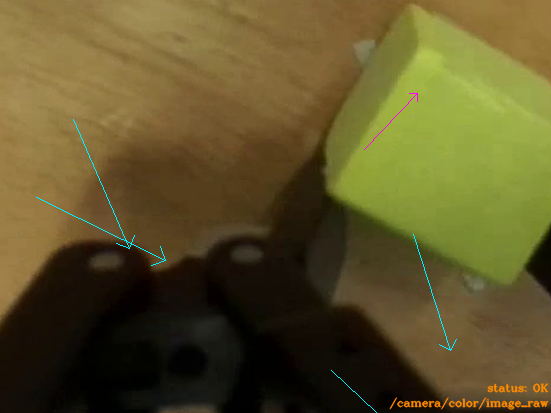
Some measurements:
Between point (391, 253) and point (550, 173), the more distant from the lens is point (391, 253).
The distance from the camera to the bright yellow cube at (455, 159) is 5.4 in.
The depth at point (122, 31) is 6.3 in.
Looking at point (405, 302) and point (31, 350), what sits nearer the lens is point (31, 350).
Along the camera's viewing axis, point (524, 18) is 6.3 in out.
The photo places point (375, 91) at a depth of 5.6 in.
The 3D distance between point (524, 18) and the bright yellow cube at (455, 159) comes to 1.6 in.
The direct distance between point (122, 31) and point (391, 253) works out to 2.6 in.
